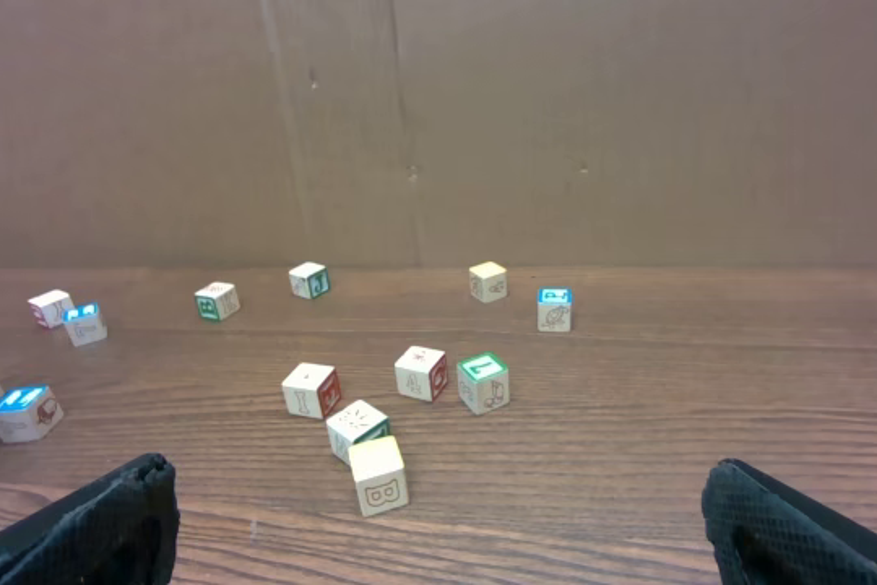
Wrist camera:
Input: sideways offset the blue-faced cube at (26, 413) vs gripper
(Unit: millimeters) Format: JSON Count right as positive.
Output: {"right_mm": -323}
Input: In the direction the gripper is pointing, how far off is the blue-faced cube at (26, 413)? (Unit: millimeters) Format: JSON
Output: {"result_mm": 244}
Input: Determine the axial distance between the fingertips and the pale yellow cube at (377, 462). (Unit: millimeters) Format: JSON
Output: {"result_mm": 170}
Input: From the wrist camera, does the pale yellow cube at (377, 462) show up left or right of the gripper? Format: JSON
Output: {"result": "left"}
